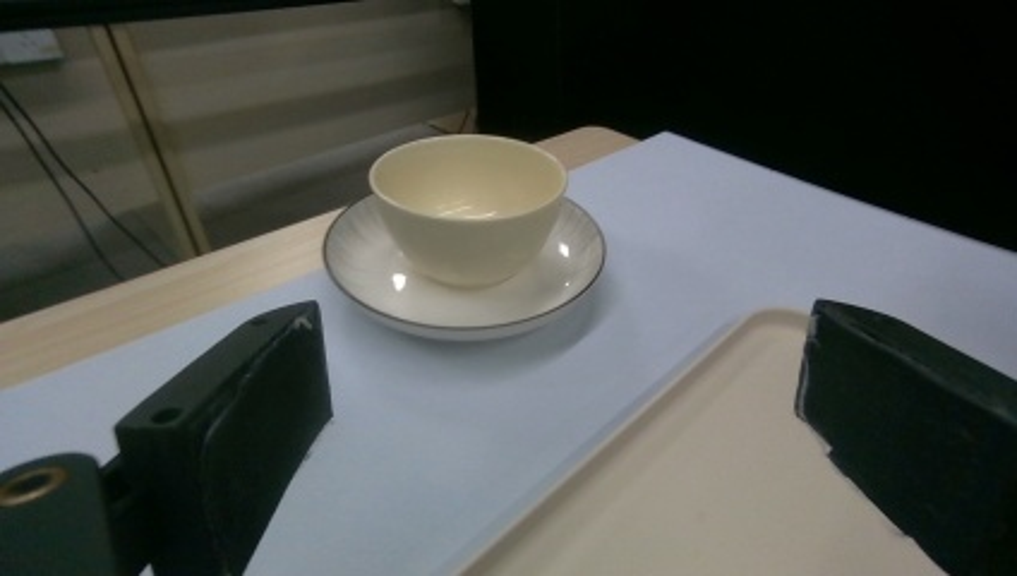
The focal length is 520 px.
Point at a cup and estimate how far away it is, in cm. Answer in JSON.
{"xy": [468, 188], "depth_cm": 37.3}
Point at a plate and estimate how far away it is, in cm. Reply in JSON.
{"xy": [428, 308], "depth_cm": 32.1}
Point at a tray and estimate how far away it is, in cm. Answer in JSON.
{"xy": [711, 493], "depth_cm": 23.3}
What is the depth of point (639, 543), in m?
0.213
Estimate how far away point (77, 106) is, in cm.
108.7
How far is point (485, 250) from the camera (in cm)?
29.1
